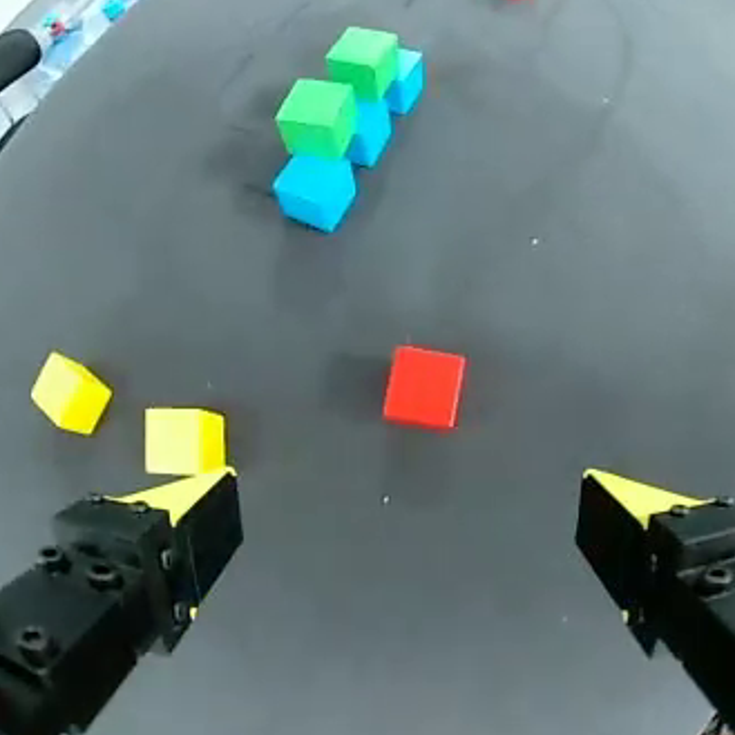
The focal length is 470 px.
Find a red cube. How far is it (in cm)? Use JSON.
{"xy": [423, 389], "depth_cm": 19.2}
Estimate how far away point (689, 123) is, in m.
0.275
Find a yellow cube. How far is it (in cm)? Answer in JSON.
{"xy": [70, 396], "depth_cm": 19.3}
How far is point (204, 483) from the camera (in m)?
0.089
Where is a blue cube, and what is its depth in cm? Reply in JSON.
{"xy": [313, 188], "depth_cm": 22.7}
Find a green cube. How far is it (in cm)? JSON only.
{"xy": [365, 54], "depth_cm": 22.2}
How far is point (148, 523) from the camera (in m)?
0.063
